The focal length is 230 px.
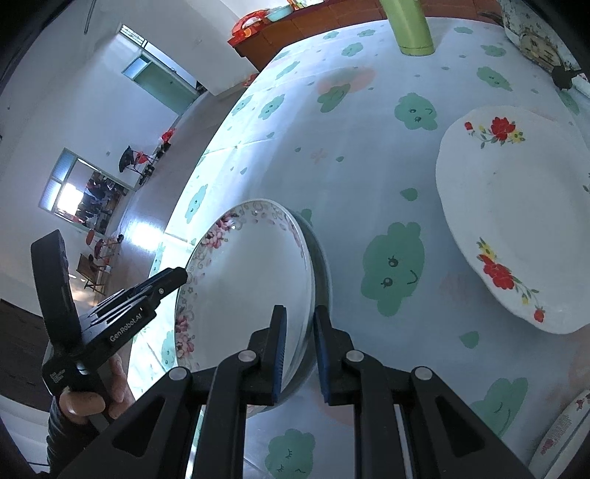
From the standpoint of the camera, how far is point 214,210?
0.944ft

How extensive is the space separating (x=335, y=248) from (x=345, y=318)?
0.055 m

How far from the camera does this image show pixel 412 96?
0.182 metres

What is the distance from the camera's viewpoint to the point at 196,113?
11.812 ft

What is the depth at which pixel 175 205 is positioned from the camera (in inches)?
92.61

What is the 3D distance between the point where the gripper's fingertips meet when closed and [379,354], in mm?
61

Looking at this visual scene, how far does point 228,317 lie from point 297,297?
0.078 meters

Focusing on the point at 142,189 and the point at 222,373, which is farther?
the point at 142,189

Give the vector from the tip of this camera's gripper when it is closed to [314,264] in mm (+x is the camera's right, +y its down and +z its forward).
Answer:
(9, -30, 0)

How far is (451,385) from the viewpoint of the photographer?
98 mm

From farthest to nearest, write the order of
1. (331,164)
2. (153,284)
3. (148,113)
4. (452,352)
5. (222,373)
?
(148,113) > (331,164) > (153,284) > (452,352) > (222,373)

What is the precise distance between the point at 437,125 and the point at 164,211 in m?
2.996

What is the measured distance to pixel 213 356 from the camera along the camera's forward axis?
171 mm

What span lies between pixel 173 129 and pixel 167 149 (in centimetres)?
103.2

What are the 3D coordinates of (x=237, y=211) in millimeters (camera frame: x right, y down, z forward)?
(-54, -39, 199)

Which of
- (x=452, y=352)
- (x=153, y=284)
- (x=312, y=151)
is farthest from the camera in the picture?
(x=312, y=151)

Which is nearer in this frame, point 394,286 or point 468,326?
point 468,326

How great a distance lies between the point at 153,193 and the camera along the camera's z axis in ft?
10.162

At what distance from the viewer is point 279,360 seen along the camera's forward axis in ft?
0.271

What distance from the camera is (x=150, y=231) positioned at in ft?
8.457

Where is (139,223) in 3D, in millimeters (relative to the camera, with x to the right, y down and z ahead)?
(-2563, -501, 3025)

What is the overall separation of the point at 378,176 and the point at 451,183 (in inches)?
2.73

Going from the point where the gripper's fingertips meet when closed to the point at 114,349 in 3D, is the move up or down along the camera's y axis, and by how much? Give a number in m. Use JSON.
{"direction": "down", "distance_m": 0.028}

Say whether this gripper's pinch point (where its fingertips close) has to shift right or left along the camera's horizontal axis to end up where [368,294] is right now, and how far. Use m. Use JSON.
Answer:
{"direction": "right", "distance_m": 0.048}

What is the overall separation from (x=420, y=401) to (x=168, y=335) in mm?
307

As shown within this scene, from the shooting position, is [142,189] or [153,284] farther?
[142,189]

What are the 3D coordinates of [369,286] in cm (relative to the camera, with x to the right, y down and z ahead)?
(5.0, 2.2, 15.1)
